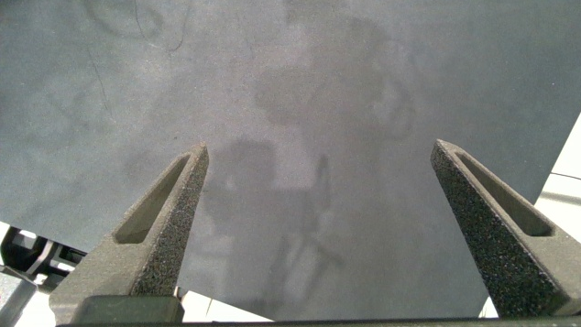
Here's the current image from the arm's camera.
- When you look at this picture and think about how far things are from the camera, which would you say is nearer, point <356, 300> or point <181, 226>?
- Point <181, 226> is nearer.
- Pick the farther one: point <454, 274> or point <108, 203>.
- It's point <454, 274>.
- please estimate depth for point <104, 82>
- Estimated at 27.9 centimeters.
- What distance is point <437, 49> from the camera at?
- That's 31.8 centimeters.
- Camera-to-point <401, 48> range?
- About 31.3 centimeters.
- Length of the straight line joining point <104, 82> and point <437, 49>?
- Estimated: 33.9 centimeters.
